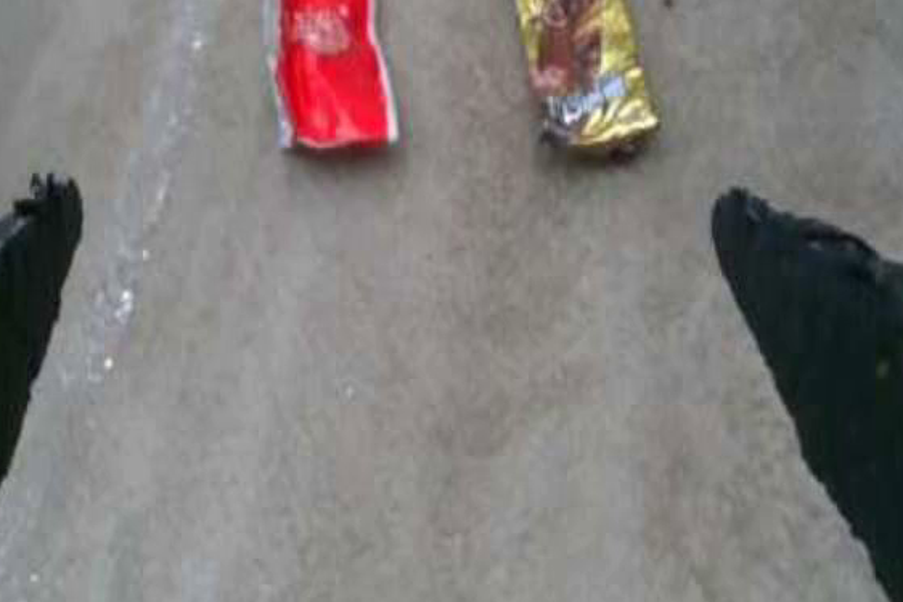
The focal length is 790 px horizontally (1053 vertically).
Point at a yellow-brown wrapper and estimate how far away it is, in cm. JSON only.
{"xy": [582, 18], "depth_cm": 55.4}
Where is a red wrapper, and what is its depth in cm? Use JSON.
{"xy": [335, 55], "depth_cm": 57.3}
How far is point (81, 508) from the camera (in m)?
0.491
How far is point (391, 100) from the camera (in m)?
0.554
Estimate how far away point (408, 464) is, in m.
0.442
